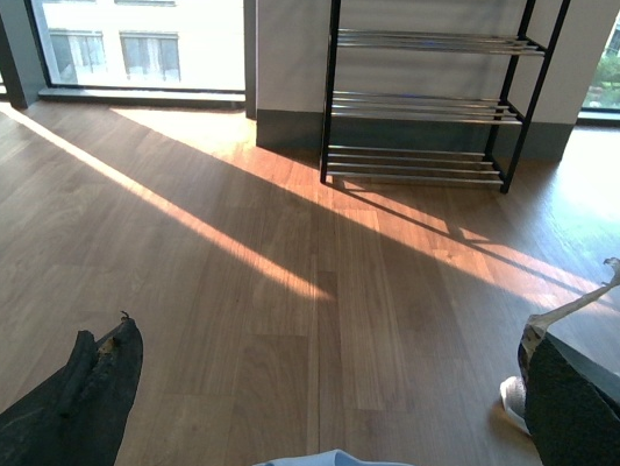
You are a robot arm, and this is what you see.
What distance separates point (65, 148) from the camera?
1359 mm
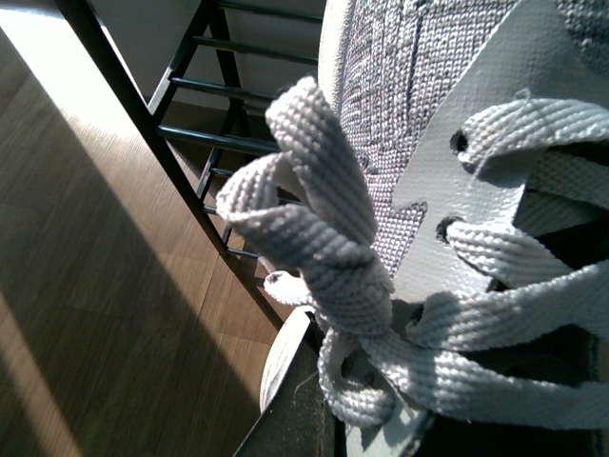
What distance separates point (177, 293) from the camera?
698 mm
